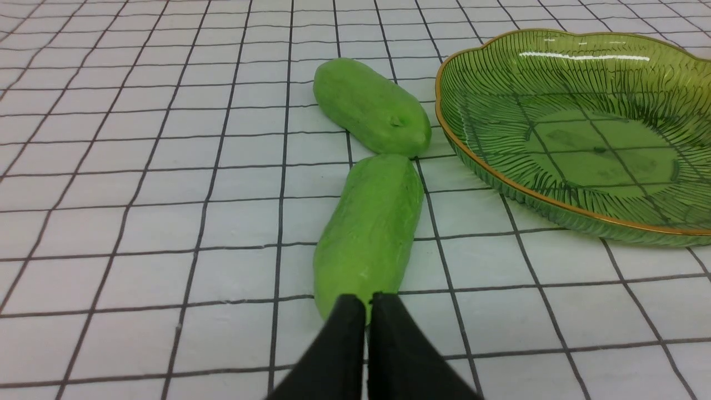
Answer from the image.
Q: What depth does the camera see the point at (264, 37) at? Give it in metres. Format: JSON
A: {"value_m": 0.502}
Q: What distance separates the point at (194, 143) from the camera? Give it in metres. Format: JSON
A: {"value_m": 0.369}
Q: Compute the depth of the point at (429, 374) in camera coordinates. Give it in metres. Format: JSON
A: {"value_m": 0.080}
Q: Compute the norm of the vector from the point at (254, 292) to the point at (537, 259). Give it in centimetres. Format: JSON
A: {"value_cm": 16.2}
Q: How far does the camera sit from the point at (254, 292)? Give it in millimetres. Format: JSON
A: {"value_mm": 270}
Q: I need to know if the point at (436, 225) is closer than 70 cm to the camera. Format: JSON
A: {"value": true}
